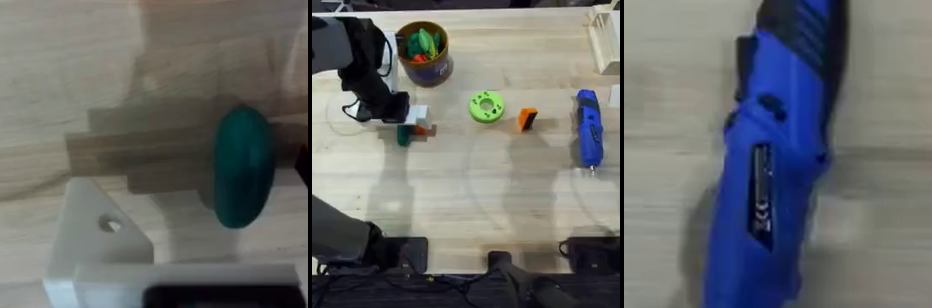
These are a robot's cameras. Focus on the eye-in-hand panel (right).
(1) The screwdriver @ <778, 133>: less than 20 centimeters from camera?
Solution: Nope.
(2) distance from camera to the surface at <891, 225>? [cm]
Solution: 39.2 centimeters.
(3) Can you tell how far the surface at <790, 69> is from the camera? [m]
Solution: 0.359 meters.
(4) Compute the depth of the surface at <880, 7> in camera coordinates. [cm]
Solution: 39.9 centimeters.
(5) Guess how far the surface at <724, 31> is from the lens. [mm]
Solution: 398 millimeters.
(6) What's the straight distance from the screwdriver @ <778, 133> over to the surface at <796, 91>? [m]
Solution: 0.023 meters.
